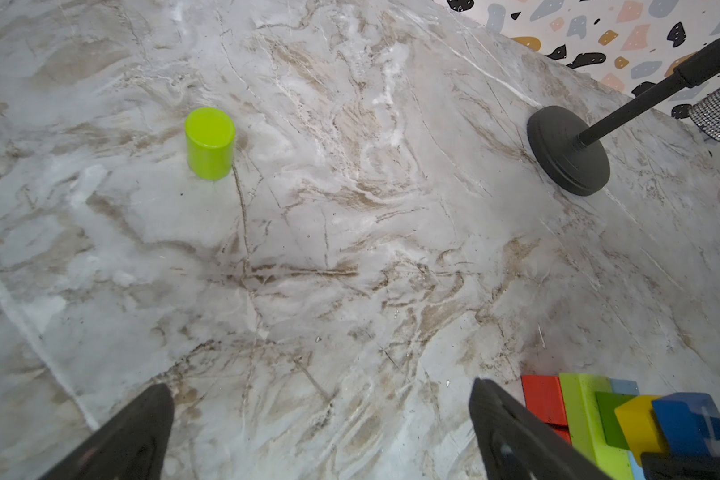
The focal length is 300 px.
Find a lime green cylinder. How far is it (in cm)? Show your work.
Location: (210, 131)
Endpoints: (187, 143), (233, 143)
Size in pixels = 233 - 187 = 46 px
Physical size: about 2.8 cm
Distance = focal length * physical size / size in pixels = 300 * 2.8 / 46 = 18.3 cm
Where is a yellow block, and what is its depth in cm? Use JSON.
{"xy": [646, 441], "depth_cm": 17.8}
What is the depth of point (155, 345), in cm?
17.3
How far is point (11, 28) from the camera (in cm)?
20.9
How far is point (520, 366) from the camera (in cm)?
24.9
